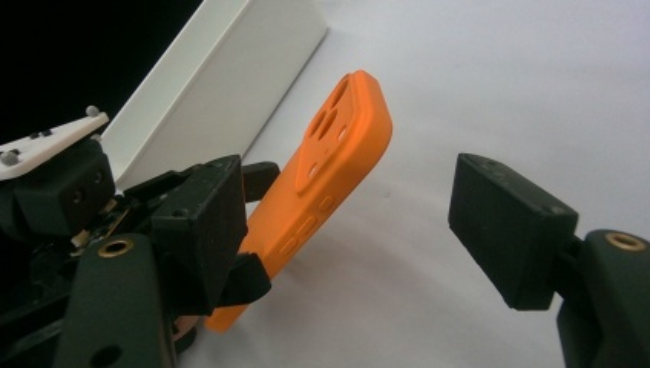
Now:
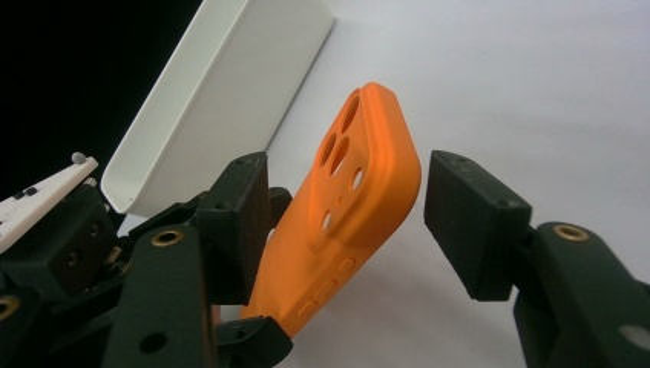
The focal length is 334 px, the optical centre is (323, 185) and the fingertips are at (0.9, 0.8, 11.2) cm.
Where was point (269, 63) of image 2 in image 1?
[264, 60]
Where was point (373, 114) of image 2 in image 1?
[359, 90]
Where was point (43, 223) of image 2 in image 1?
[53, 162]
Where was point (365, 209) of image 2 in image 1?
[345, 157]
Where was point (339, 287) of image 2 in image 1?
[318, 226]
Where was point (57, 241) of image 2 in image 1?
[66, 178]
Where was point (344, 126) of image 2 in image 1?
[333, 103]
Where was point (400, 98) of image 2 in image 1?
[382, 86]
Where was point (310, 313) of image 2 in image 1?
[291, 252]
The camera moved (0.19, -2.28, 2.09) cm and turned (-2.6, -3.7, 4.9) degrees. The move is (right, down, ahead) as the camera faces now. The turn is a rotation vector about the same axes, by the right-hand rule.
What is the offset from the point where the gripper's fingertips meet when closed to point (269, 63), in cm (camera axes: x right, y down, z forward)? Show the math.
In image 1: (264, 60)
Lens distortion: small
Corrected for the turn = (264, 60) rotated by (2.6, 3.7, -4.9) degrees = (274, 48)
Disparity in y = 48 - 63 = -15 px
Pixels from centre = 48 - 185 = -137 px
Depth = (focal length * move down - pixels from centre * move ahead) / disparity = (334 * (-2.28) - (-137) * 2.09) / (-15) = (-761.52 - (-286.33)) / (-15) = -475.19 / (-15) = 31.7 cm
Right of the camera = (x - centre x) * depth / focal length = (269 - 323) * 31.7 / 334 = -5.1 cm
Down from the camera = (y - centre y) * depth / focal length = (63 - 185) * 31.7 / 334 = -11.6 cm
From the fingertips = (right, down, depth) - fingertips = (-5.1, -11.6, 31.7) - (0.9, 0.8, 11.2) = (-6.0, -12.4, 20.5) cm
Between the fingers? no
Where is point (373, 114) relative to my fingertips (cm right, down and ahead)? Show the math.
In image 1: (359, 90)
Lens distortion: small
Corrected for the turn = (359, 90) rotated by (2.6, 3.7, -4.9) degrees = (373, 69)
Disparity in y = 69 - 114 = -45 px
Pixels from centre = 69 - 185 = -116 px
Depth = (focal length * move down - pixels from centre * move ahead) / disparity = (334 * (-2.28) - (-116) * 2.09) / (-45) = (-761.52 - (-242.44)) / (-45) = -519.08 / (-45) = 11.5 cm
Right of the camera = (x - centre x) * depth / focal length = (373 - 323) * 11.5 / 334 = 1.7 cm
Down from the camera = (y - centre y) * depth / focal length = (114 - 185) * 11.5 / 334 = -2.4 cm
From the fingertips = (right, down, depth) - fingertips = (1.7, -2.4, 11.5) - (0.9, 0.8, 11.2) = (0.8, -3.2, 0.3) cm
Between the fingers? no
